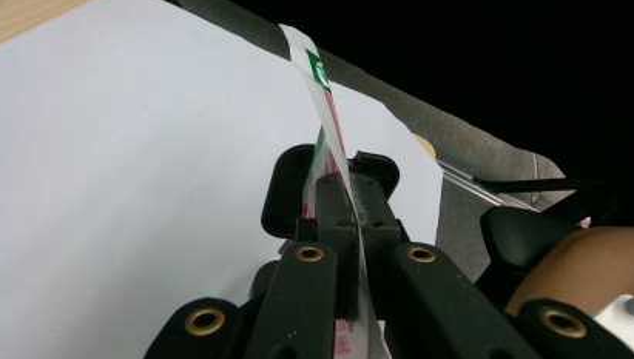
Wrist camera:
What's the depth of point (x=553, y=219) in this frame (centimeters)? Close to 44.0cm.
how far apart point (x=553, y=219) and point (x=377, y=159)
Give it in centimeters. roughly 38.5cm
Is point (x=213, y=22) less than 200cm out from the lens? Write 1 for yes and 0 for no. 1
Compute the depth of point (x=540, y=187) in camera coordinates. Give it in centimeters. It's about 131.1cm away.
